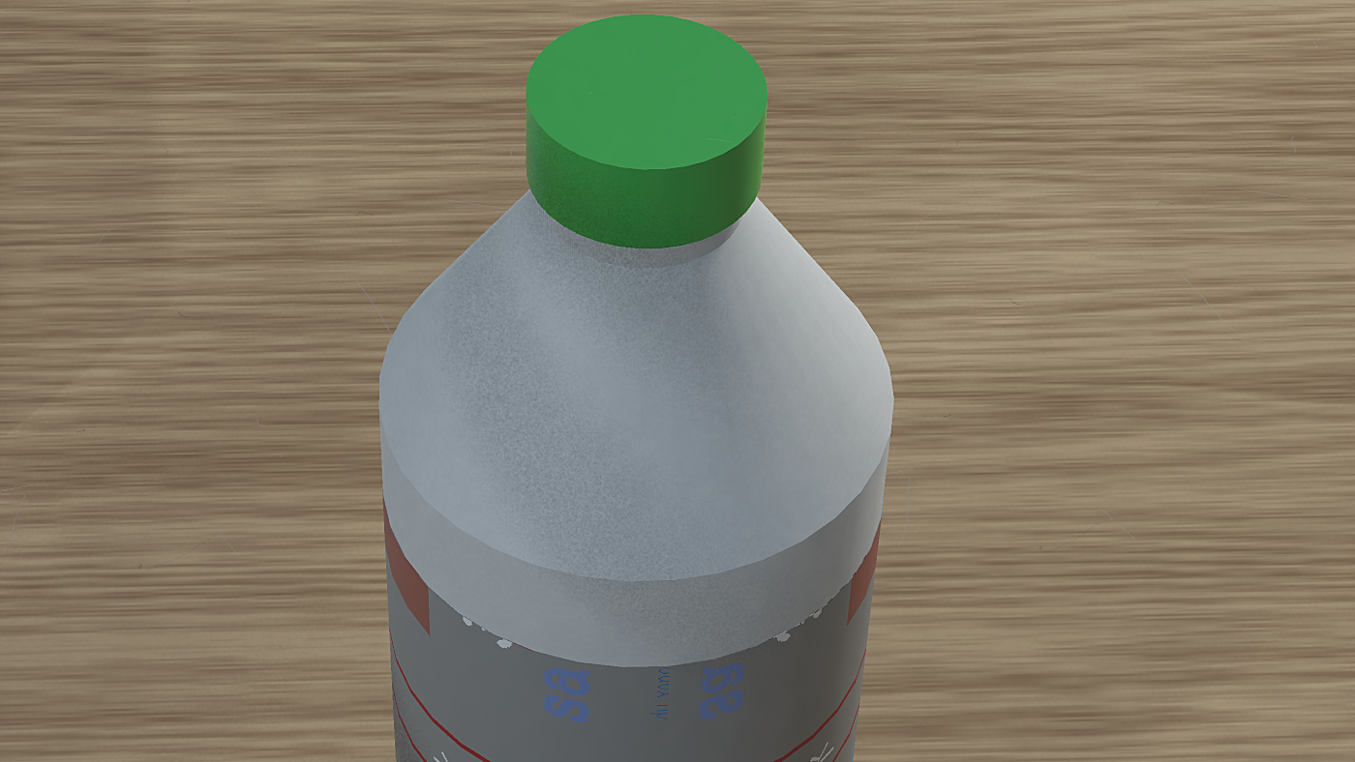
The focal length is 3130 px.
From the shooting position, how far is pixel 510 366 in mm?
401

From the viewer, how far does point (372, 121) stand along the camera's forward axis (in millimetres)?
647

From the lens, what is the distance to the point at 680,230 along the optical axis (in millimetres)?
386

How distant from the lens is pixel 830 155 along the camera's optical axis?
64.5 cm

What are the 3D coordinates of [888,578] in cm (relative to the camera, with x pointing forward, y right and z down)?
(56.3, 3.8, 3.6)

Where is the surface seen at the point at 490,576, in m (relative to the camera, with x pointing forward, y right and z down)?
(0.409, -0.024, 0.026)

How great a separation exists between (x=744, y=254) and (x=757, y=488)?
3.0 centimetres

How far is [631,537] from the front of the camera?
400 mm

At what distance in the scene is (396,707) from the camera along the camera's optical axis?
1.512ft

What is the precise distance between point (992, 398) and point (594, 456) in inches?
8.28

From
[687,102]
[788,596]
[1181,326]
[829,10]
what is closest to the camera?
[687,102]

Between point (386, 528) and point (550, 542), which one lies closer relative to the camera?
point (550, 542)

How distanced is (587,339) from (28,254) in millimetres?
250

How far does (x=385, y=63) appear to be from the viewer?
661mm

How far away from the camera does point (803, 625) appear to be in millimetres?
421

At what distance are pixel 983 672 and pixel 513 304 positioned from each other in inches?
6.93

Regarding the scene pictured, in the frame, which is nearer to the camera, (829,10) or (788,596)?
(788,596)
